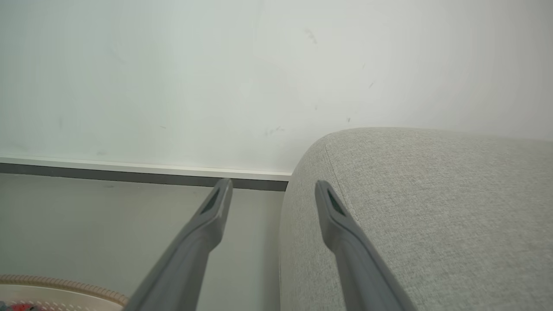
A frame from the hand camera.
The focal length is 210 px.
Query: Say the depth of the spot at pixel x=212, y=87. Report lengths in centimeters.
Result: 49 centimeters
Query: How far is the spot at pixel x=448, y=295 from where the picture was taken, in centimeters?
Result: 12 centimeters
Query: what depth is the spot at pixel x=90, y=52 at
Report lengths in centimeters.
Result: 44 centimeters
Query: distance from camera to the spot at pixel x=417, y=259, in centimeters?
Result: 14 centimeters
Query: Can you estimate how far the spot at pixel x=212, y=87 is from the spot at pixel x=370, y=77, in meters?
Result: 0.37 meters
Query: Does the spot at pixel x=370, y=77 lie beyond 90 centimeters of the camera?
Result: no
